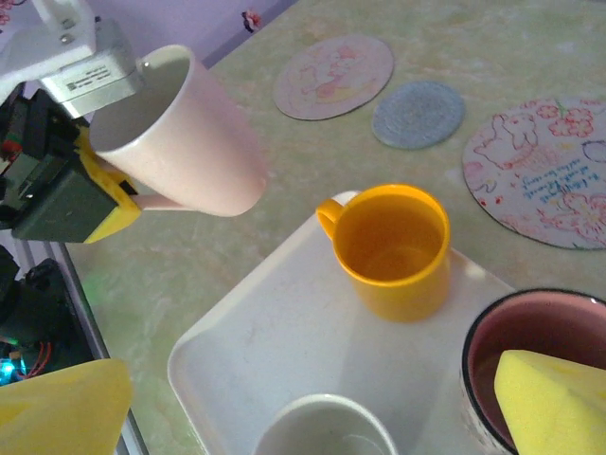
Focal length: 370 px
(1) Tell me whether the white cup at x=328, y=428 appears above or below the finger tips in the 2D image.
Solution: Below
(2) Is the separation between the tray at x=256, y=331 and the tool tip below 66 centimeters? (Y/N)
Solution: Y
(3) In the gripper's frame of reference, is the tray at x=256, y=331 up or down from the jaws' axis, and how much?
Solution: Down: 16.7 centimeters
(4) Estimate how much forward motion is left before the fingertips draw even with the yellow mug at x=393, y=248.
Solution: 23.7 centimeters
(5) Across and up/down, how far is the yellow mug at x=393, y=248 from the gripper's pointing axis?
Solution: Right: 8.0 centimeters and down: 9.0 centimeters
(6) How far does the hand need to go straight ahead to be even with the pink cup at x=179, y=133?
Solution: 13.3 centimeters
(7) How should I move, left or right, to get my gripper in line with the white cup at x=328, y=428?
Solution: Right
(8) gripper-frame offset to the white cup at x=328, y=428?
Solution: Right: 1.4 centimeters, down: 16.9 centimeters and forward: 11.0 centimeters
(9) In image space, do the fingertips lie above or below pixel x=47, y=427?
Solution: Above
